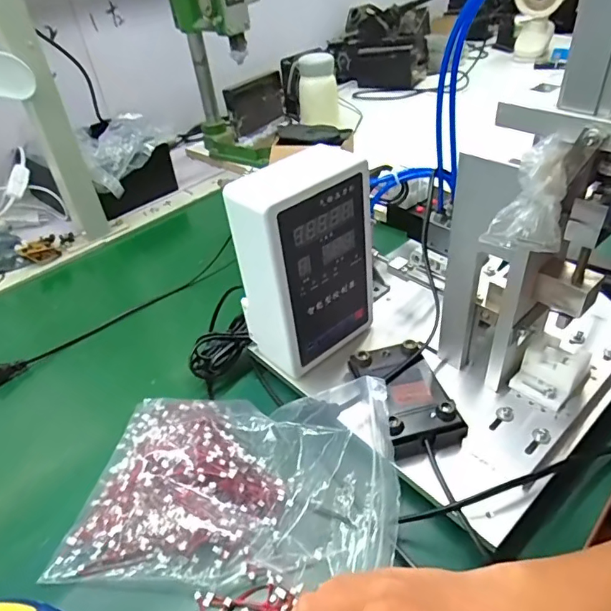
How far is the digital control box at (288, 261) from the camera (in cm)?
42.7
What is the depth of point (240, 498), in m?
0.35
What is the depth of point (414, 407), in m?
0.39
